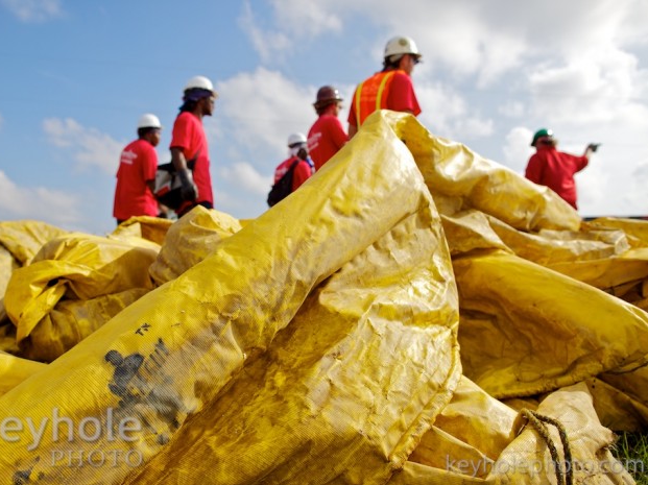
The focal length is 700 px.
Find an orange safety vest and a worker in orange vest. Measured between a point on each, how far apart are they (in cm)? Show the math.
Orange safety vest: at (372, 95), depth ~ 468.1 cm
Worker in orange vest: at (387, 85), depth ~ 464.6 cm
Gap in the image plane ~ 11.8 cm
Depth gap = 468.1 - 464.6 = 3.5 cm
Total distance = sqrt(gap in the image plane**2 + depth gap**2) = sqrt(11.8**2 + 3.5**2) = 12.3 cm
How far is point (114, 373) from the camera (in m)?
2.135
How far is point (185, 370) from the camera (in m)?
2.177
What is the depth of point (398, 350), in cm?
244.6
